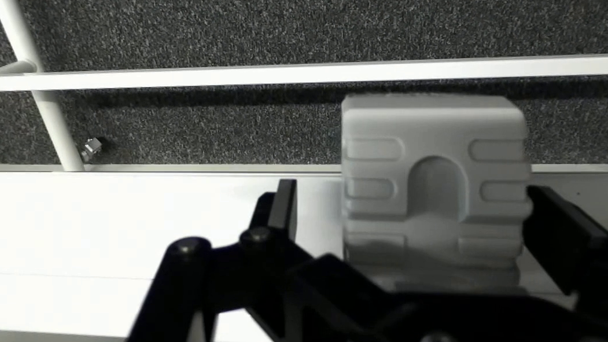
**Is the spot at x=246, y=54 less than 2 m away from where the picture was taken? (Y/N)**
Y

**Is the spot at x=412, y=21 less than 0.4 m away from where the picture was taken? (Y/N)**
N

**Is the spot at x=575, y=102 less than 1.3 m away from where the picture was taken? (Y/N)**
Y

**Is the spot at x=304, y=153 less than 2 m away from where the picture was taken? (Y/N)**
Y

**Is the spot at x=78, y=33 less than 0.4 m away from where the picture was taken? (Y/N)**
N

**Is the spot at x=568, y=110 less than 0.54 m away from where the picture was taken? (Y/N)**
N

